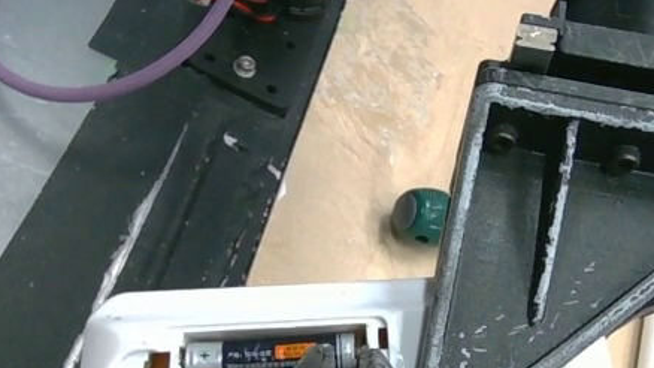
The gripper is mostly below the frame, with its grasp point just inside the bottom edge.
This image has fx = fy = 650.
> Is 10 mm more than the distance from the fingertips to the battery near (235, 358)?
No.
